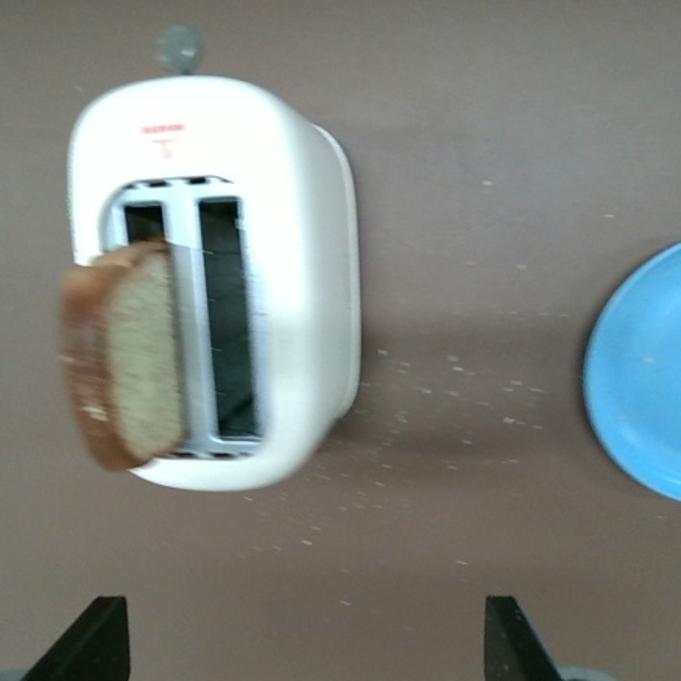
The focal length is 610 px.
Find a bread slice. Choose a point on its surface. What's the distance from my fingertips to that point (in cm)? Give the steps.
Where the fingertips would meet: at (308, 609), depth ≈ 16.4 cm
Bread slice: at (117, 303), depth ≈ 26.4 cm
Forward = object depth − fingertip depth = 26.4 − 16.4 = 10.0 cm
Right of the fingertips ≈ -9.0 cm
Down from the fingertips ≈ -9.6 cm
Straight-line distance = √(forward² + right² + down²) = √(10.0² + (-9.0)² + (-9.6)²) = 16.5 cm
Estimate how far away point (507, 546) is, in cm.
49.1
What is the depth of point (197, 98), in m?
0.293
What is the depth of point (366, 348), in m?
0.471
